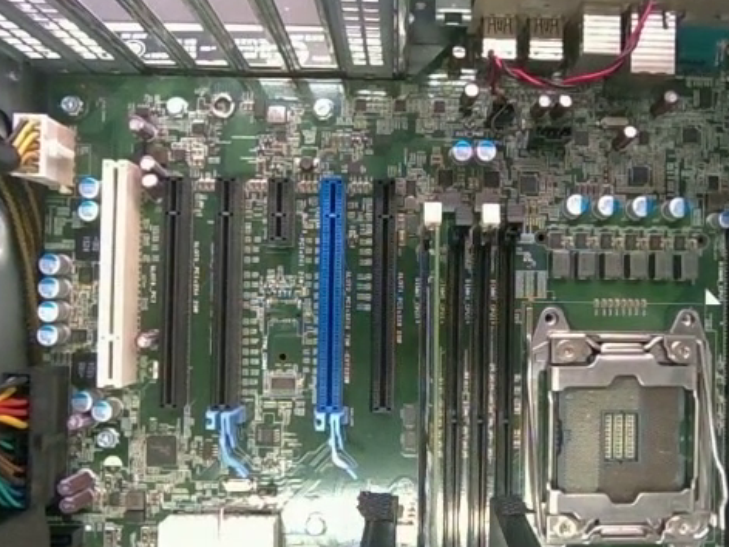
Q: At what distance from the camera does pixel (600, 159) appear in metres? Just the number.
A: 0.24
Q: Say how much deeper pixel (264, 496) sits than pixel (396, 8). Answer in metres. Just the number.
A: 0.05
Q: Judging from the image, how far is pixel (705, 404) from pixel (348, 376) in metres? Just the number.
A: 0.14
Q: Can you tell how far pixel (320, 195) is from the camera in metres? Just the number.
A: 0.24
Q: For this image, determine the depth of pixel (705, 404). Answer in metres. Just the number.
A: 0.23
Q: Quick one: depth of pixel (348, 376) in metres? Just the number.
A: 0.24
